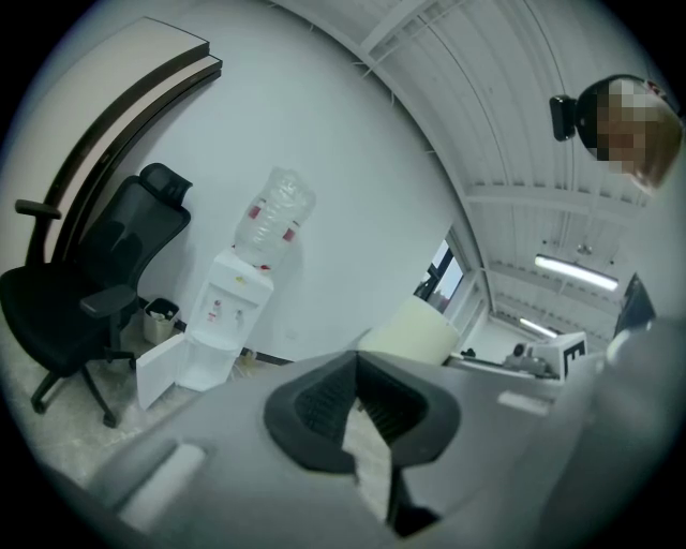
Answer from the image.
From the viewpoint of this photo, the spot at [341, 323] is 1.5 m away.
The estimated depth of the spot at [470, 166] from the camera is 1.4 m.
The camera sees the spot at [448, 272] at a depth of 2.8 m.
